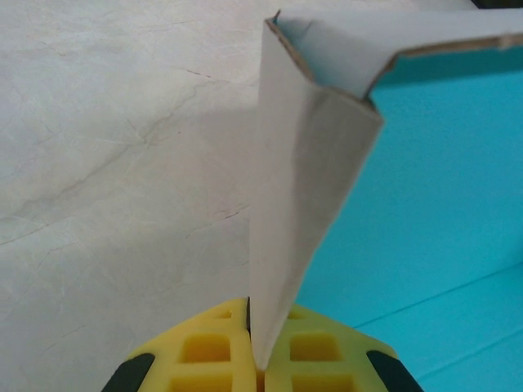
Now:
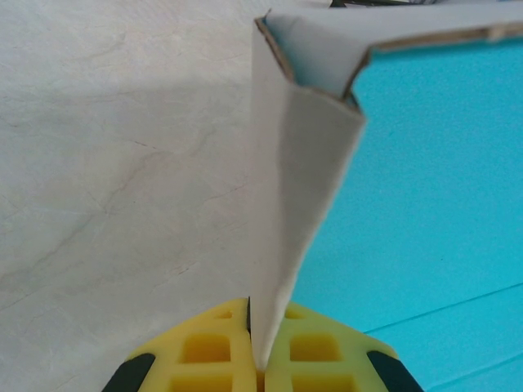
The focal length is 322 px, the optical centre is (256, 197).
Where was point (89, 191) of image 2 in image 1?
[129, 119]
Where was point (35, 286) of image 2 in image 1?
[57, 215]
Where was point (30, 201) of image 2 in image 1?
[66, 127]
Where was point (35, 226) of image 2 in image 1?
[67, 153]
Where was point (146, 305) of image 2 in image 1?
[180, 250]
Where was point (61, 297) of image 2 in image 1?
[83, 231]
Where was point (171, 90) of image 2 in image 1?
[233, 18]
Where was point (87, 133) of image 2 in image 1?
[136, 61]
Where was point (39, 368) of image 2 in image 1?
[48, 309]
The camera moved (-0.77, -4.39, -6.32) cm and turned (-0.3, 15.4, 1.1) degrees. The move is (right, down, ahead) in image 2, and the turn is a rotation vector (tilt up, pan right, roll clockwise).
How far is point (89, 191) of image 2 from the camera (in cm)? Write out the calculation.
Match in image 1: (129, 119)
Lens distortion: small
Corrected for the turn = (129, 119) rotated by (0.3, -15.4, -1.1) degrees = (12, 108)
Parallax in y = 108 - 191 = -83 px
Pixels from centre = 108 - 197 = -89 px
Depth = (focal length · move down - pixels from centre · move ahead) / parallax = (322 · (-4.39) - (-89) · (-6.32)) / (-83) = (-1413.58 - 562.48) / (-83) = -1976.06 / (-83) = 23.8 cm
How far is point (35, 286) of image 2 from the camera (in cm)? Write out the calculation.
Match in image 1: (57, 215)
Lens distortion: small
Corrected for the turn = (57, 215) rotated by (0.3, -15.4, -1.1) degrees = (-90, 223)
Parallax in x = -90 - 35 = -125 px
Pixels from centre = -90 - 256 = -346 px
Depth = (focal length · move right - pixels from centre · move ahead) / parallax = (322 · (-0.77) - (-346) · (-6.32)) / (-125) = (-247.94 - 2186.72) / (-125) = -2434.66 / (-125) = 19.5 cm
